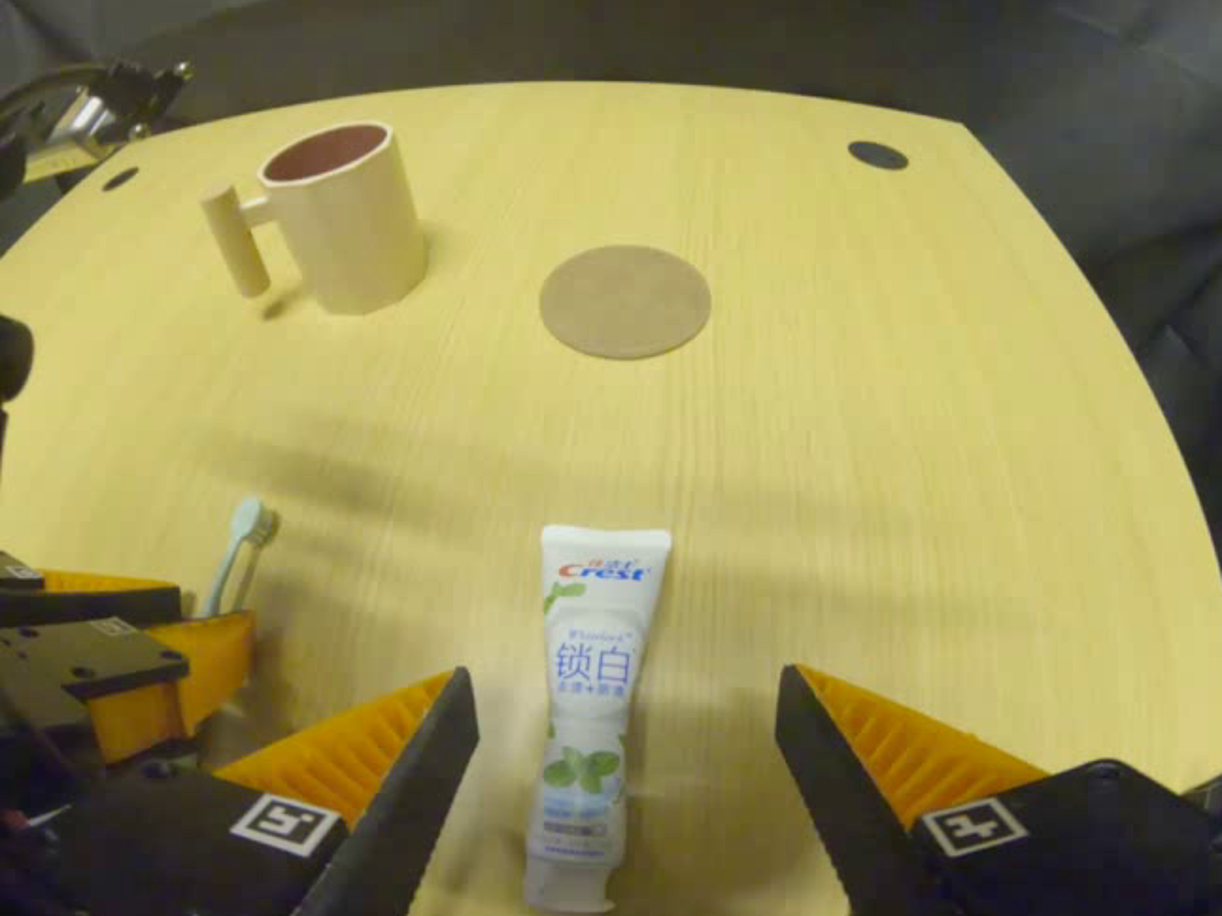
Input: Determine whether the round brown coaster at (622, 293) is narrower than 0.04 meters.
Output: No.
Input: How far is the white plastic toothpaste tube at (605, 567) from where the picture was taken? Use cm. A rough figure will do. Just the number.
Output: 20
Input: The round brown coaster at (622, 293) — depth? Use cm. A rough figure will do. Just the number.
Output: 32
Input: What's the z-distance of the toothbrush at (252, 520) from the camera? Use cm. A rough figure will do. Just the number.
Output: 22
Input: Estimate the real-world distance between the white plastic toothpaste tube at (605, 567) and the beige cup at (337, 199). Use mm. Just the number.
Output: 229
